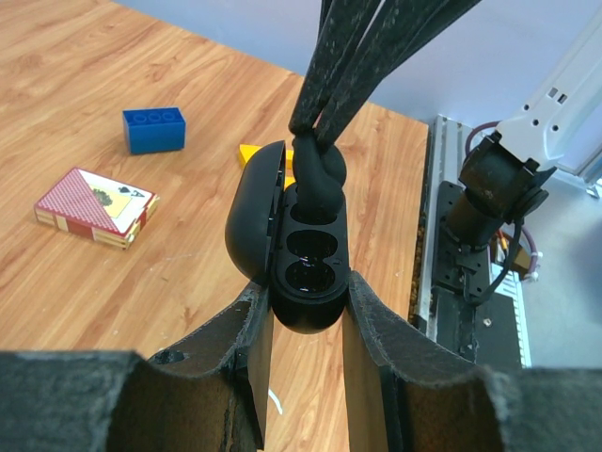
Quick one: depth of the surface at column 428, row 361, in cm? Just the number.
7
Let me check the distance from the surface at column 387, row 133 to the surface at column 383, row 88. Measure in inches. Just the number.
5
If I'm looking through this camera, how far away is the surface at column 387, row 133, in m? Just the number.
0.67
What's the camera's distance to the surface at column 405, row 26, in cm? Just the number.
9
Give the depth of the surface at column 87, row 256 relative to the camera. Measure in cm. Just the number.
38
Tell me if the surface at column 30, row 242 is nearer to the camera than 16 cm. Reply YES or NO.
NO
